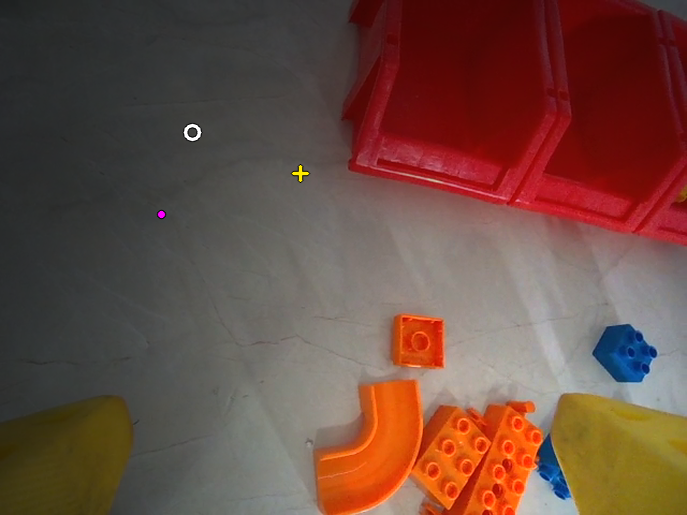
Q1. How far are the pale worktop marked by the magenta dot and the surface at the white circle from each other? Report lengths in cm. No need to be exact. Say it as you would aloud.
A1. Six centimetres.

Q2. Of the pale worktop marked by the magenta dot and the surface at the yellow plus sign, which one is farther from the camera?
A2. The surface at the yellow plus sign.

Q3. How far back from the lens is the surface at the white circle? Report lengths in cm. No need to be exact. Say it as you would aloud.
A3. Twenty-six centimetres.

